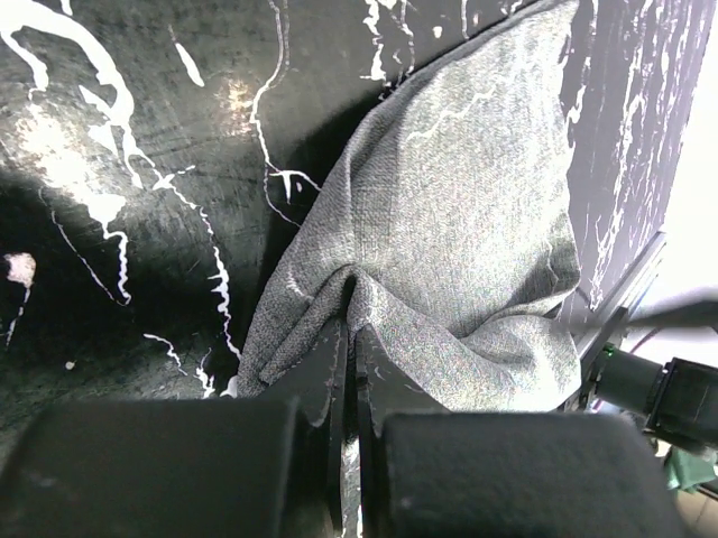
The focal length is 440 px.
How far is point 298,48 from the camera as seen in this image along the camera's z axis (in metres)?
0.125

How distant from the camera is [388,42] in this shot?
149 mm

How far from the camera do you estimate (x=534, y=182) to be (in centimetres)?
25.3

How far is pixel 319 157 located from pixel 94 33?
0.068 m

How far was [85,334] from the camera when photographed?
0.104 m

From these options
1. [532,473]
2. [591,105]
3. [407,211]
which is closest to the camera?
[532,473]

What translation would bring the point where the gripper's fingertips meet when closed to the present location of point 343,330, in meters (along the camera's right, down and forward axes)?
(-0.003, -0.002, -0.013)

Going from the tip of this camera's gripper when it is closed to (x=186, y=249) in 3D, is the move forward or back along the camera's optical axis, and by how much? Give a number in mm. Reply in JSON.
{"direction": "back", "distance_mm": 32}

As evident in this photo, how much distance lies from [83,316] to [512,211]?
211 mm

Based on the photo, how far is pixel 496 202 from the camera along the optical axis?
229 millimetres

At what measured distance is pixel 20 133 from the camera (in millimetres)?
86

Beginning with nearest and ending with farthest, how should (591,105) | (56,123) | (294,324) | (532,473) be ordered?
(532,473)
(56,123)
(294,324)
(591,105)

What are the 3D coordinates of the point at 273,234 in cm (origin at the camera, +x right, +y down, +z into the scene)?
(-2.7, -1.2, 13.6)

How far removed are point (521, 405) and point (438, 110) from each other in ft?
0.476

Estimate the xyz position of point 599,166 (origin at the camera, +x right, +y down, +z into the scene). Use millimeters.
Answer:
(193, -86, 350)

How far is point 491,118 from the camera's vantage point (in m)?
0.205

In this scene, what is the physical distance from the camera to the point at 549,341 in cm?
26.4

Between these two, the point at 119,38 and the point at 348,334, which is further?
the point at 348,334

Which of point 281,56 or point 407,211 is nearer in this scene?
point 281,56

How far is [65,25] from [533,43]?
202 mm

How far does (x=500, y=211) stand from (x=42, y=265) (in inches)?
8.03

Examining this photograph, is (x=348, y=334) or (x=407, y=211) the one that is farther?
(x=407, y=211)

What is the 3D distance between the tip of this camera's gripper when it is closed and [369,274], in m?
0.026

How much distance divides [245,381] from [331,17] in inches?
4.55

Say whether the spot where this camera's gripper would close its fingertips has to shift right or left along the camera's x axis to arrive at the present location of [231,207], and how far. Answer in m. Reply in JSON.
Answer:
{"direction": "left", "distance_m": 0.035}

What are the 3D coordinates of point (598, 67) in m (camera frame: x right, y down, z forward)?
(0.160, -0.138, 0.291)

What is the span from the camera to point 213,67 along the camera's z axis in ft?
0.358
